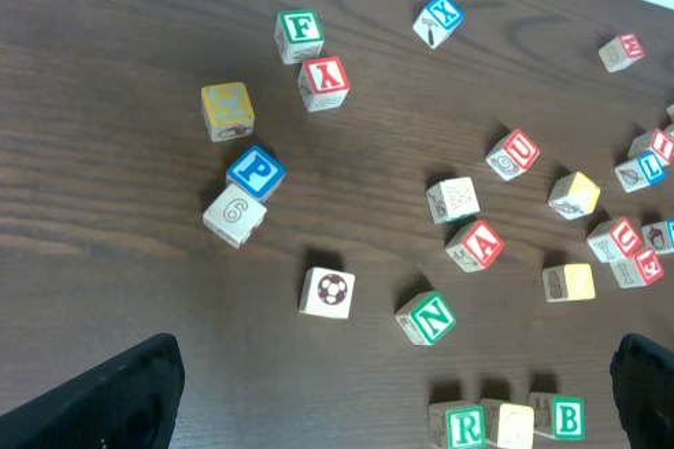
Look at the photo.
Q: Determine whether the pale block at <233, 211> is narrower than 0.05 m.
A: Yes.
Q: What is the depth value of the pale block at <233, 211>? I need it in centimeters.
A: 30 cm.
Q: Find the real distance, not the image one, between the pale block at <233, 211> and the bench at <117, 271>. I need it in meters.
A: Estimated: 0.08 m.
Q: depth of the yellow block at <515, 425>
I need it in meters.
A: I'd say 0.33 m.
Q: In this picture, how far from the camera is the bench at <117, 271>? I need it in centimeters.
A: It's about 29 cm away.
